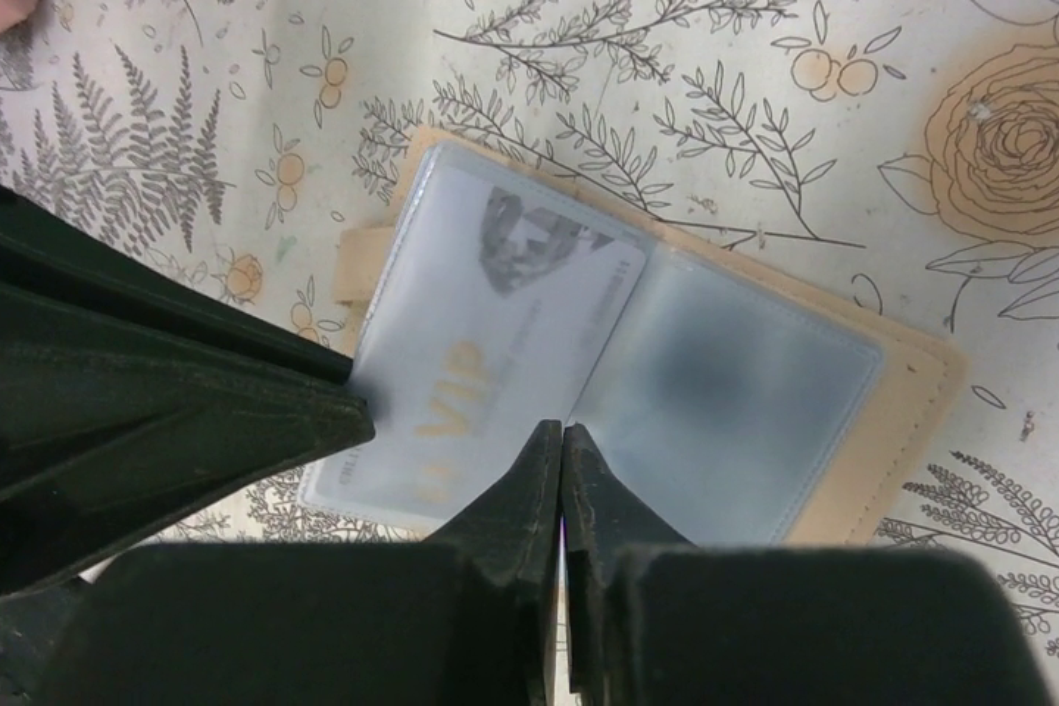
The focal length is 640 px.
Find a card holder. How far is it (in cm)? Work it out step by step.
Location: (761, 400)
Edges: (367, 316), (899, 482)
Apparent span = √((899 − 367)² + (482 − 316)²) = 557 px
Physical span ≈ 12.7 cm
Depth = focal length × physical span ÷ apparent span = 640 × 12.7 ÷ 557 = 14.6 cm
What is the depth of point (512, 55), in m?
0.182
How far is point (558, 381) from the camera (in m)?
0.162
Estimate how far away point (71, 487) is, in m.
0.126
